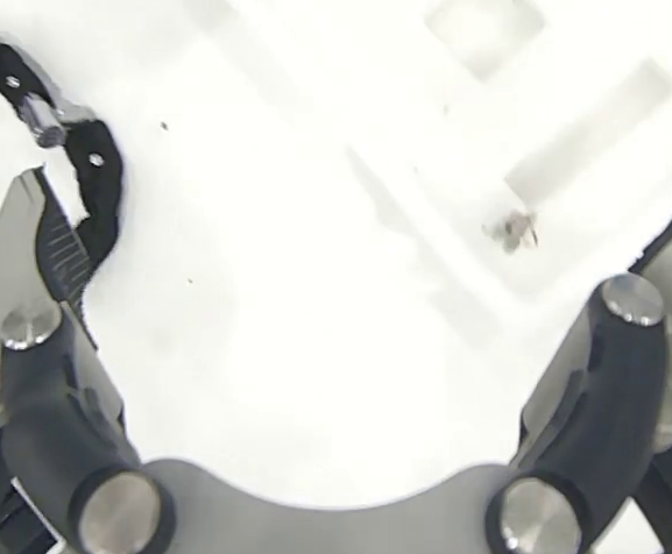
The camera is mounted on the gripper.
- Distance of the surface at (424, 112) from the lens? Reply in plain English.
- Depth: 11.5 inches.
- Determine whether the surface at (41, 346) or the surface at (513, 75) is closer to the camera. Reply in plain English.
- Looks like the surface at (41, 346).
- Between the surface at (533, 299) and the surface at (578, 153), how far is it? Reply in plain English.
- Roughly 3.8 inches in a straight line.
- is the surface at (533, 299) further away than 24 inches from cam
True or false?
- false
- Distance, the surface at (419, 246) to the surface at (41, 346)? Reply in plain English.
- Roughly 10.8 inches in a straight line.
